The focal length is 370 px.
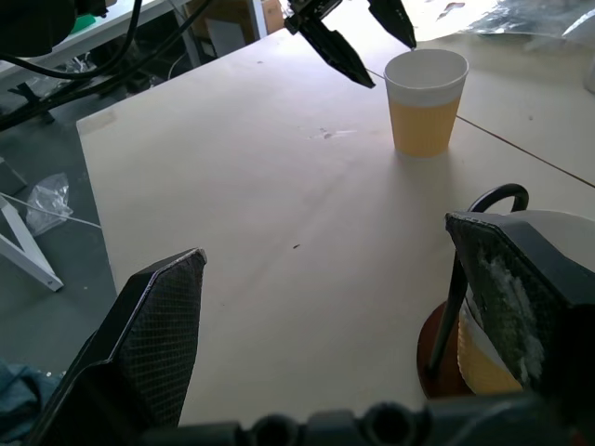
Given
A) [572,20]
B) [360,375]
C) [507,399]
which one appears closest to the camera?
[507,399]

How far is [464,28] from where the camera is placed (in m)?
0.492

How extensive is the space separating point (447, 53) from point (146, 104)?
1.426 feet

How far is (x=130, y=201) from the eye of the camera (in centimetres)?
40.4

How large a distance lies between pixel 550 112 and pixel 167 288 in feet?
1.478

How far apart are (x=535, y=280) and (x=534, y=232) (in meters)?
0.013

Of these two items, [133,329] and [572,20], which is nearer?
[133,329]

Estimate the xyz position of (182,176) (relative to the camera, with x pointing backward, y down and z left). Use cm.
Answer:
(-41.9, -5.3, 12.6)

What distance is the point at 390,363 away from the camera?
237 millimetres

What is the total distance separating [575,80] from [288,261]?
1.313ft

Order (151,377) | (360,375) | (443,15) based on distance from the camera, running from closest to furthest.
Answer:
(151,377), (360,375), (443,15)

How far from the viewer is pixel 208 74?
600 millimetres

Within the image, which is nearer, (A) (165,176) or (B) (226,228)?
(B) (226,228)

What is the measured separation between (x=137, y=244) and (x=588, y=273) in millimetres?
357

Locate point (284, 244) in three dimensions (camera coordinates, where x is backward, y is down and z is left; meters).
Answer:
(-0.322, 0.019, 0.007)

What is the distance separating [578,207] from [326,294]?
223 mm

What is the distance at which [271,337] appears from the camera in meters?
0.264

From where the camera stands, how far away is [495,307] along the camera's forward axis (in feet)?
0.262

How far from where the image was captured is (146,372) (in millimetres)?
67

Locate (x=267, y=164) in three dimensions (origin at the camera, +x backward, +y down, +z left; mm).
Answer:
(-408, -64, 29)

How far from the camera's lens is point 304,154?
411mm

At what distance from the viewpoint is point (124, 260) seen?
34.5 cm

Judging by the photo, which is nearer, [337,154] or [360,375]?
[360,375]
